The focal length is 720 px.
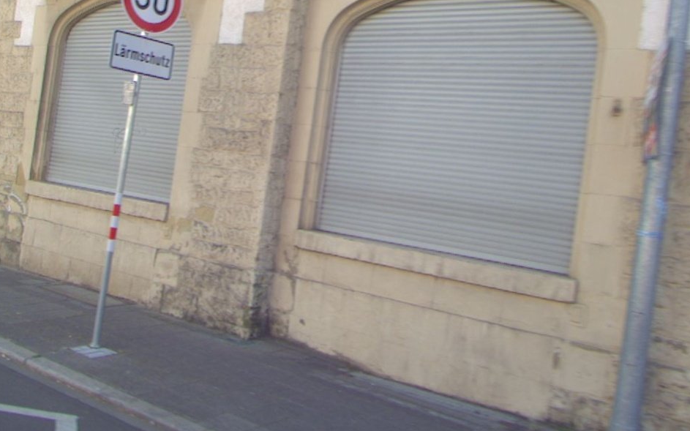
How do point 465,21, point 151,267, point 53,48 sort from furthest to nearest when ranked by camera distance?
point 53,48
point 151,267
point 465,21

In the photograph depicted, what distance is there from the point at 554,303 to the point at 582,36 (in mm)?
2121

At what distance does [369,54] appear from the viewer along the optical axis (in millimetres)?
7179

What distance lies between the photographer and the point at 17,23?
9.55 meters

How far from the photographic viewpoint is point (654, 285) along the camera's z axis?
5.28 metres

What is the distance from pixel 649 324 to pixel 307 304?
3081 mm

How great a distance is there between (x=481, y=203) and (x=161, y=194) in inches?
146

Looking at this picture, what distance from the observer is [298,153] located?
7295 millimetres

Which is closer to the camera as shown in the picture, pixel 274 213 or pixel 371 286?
pixel 371 286

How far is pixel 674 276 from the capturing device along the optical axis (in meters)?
5.52

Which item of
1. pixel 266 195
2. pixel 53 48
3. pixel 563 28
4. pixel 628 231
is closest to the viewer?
pixel 628 231

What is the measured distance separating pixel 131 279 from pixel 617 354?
5042 mm

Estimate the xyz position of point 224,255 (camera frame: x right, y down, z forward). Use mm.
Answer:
(-1254, 398, 7344)

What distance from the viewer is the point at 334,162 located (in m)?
7.31

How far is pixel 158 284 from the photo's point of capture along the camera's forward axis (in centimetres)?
778

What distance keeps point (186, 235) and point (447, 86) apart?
3.11 m

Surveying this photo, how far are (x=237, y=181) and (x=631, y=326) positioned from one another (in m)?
3.84

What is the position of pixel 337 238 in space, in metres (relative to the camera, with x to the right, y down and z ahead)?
(-0.09, 0.21, 7.10)

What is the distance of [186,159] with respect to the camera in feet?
25.3

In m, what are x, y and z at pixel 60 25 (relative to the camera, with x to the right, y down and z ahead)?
(-3.79, -2.43, 9.17)

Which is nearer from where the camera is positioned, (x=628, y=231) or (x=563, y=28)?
(x=628, y=231)

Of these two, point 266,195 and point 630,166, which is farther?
point 266,195

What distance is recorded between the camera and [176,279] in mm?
7642
